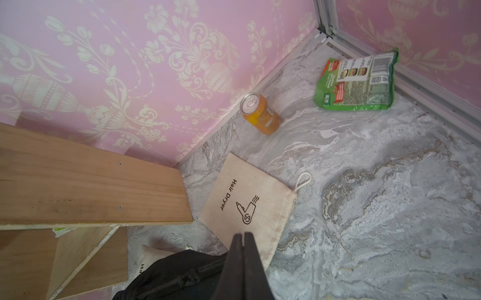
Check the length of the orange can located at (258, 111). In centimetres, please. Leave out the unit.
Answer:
11.6
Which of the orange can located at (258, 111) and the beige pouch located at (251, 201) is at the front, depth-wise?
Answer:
orange can
